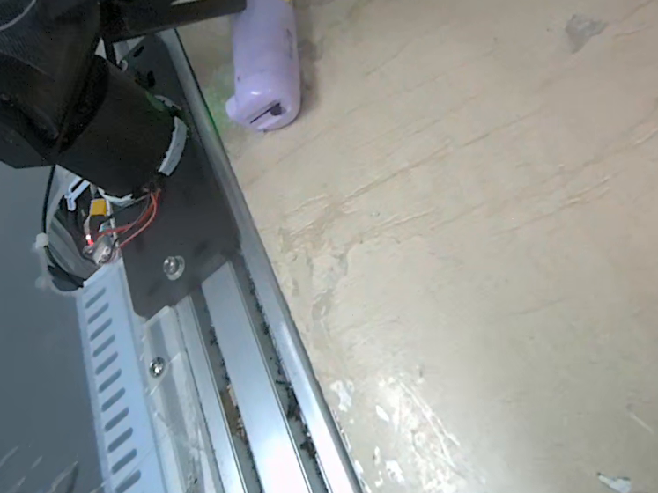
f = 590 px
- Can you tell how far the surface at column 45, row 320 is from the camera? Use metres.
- 0.389 m
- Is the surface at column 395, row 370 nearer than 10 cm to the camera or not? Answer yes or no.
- No
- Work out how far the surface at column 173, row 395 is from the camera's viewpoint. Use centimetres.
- 31.1 cm
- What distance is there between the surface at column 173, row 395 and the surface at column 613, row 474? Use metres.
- 0.206 m
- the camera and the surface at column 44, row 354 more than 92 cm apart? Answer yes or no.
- No
